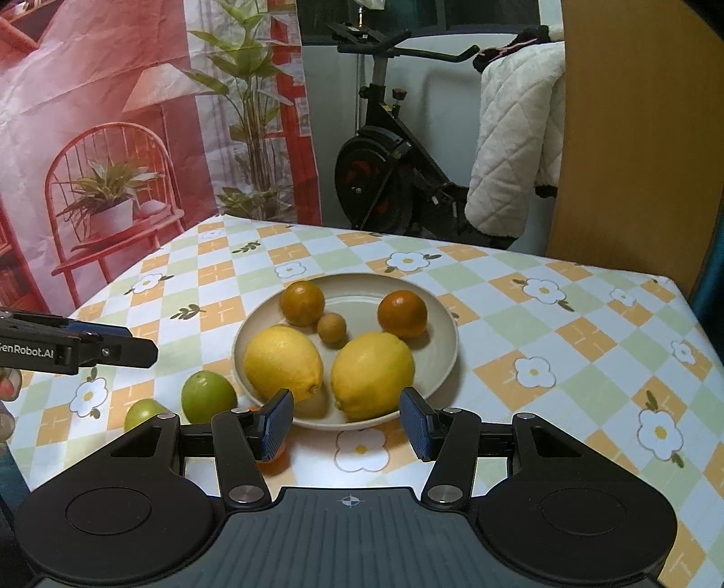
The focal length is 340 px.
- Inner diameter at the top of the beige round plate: 19 centimeters
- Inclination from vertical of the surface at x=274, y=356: 61 deg
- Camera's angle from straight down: 56 deg
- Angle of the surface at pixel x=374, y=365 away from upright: 68 deg
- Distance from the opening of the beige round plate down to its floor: 2 centimeters
